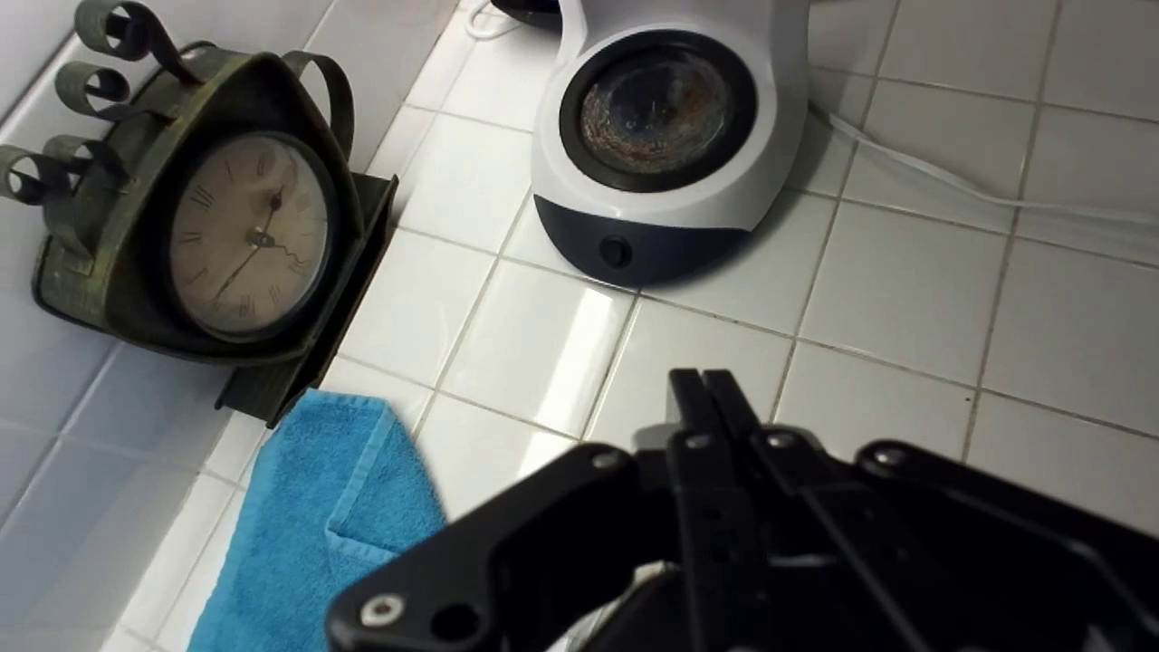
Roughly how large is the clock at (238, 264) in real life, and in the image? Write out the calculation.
Physical size: about 13.2 cm
Opposite edges: (212, 335), (288, 135)
Size in the image = sqrt((288 - 212)^2 + (335 - 135)^2) = 214 px
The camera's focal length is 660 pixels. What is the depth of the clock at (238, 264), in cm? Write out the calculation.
Distance = focal length * physical size / size in the image = 660 * 13.2 / 214 = 40.7 cm
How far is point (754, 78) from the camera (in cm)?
45.9
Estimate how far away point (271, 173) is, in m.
0.417
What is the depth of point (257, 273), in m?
0.427
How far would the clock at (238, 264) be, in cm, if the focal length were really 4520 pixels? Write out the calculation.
Distance = focal length * physical size / size in the image = 4520 * 13.2 / 214 = 278.8 cm
